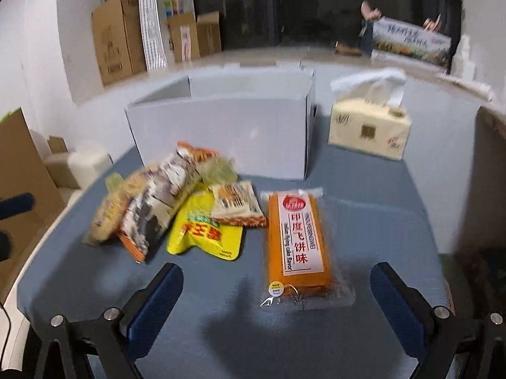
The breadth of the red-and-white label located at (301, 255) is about 3.6 centimeters.
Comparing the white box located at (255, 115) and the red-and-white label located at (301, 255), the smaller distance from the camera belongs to the red-and-white label.
